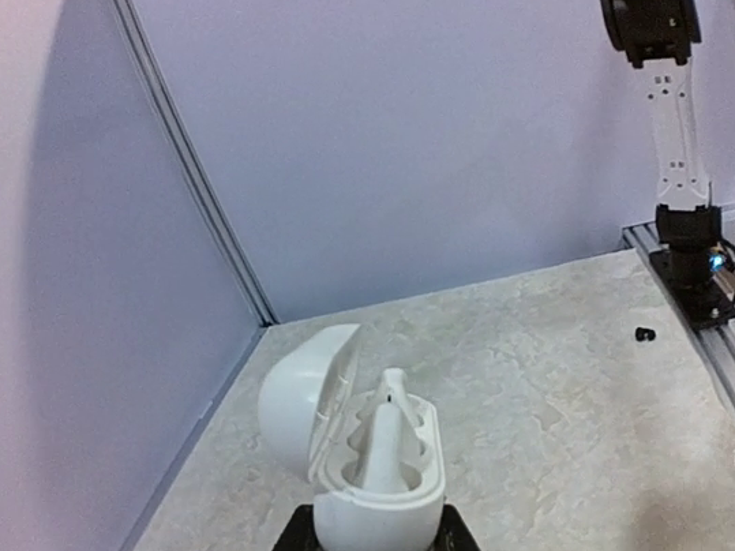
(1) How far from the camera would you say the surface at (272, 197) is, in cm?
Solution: 85.5 centimeters
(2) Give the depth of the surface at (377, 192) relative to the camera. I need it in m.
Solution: 0.807 meters
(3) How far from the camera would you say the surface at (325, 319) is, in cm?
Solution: 86.6 centimeters
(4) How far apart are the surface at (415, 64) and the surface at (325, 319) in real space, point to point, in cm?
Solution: 48.1 centimeters
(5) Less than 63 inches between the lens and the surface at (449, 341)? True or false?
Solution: true
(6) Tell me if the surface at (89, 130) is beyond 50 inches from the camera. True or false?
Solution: false
